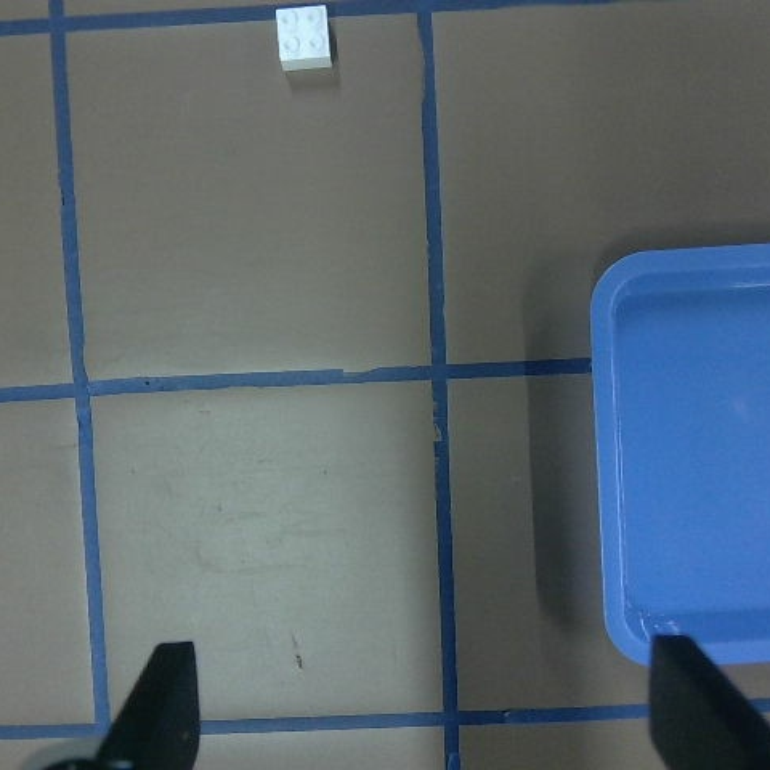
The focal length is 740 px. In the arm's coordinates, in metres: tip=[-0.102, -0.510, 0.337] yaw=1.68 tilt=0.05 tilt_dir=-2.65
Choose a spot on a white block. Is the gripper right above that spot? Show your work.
White block: at (303, 44)
Going straight down, the gripper lands at: (389, 443)
Error right in the picture ≈ -0.053 m
Error up in the picture ≈ 0.260 m
Picture right, in the arm's axes = (cos(yaw), sin(yaw)) = (cos(1.68), sin(1.68)) = (-0.109, 0.994)
Picture up, in the arm's axes = (-sin(yaw), cos(yaw)) = (-0.994, -0.109)
Move = error right · picture right + error up · picture up = -0.053 · (-0.109, 0.994) + 0.260 · (-0.994, -0.109) = (-0.253, -0.081) m
Target = tip + move = (-0.102, -0.510) + (-0.253, -0.081) = (-0.355, -0.591) m
Distance to move = √((-0.253)² + (-0.081)²) = 0.266 m
Lined up (within 0.02 m)? 0.266 ≥ 0.02, so no
